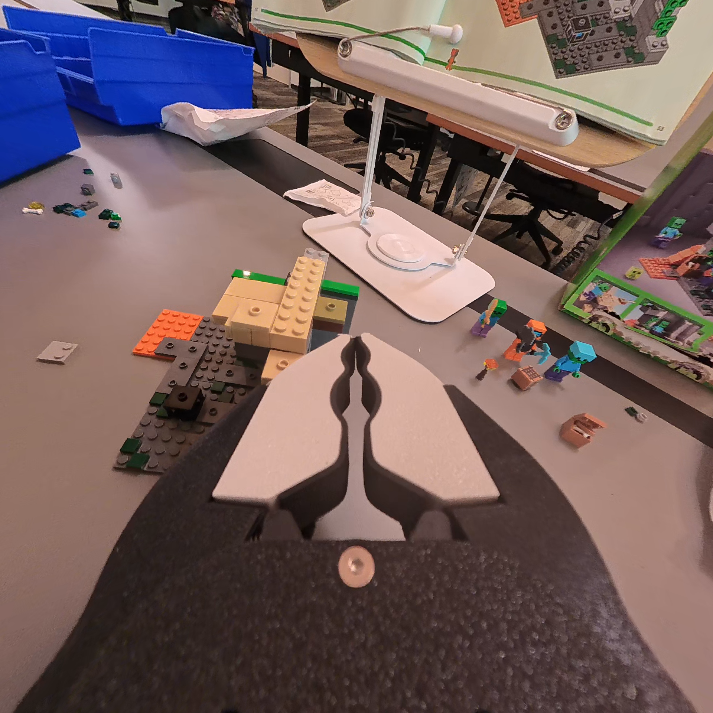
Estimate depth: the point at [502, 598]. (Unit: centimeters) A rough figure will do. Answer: 5 cm.
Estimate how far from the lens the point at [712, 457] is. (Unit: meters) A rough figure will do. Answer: 0.26 m.
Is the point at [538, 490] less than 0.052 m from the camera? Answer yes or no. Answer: No.
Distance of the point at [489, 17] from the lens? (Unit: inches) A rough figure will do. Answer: 9 in.
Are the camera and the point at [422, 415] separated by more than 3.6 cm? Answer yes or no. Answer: Yes.
